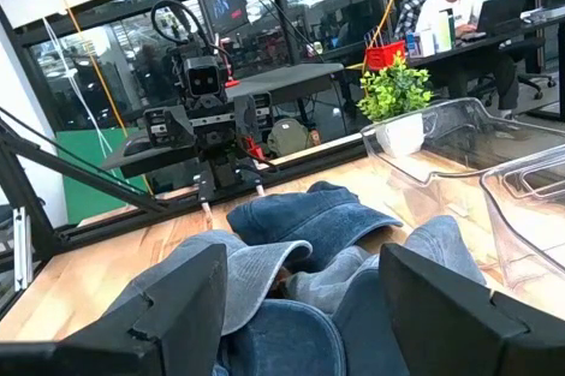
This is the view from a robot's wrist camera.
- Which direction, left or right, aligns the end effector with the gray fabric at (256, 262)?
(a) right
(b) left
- (b)
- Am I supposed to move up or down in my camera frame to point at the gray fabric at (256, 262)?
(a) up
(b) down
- (b)
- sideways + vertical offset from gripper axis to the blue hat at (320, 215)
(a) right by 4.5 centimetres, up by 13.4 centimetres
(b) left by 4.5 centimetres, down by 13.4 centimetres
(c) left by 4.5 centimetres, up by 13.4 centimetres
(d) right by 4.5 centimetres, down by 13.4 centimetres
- (d)
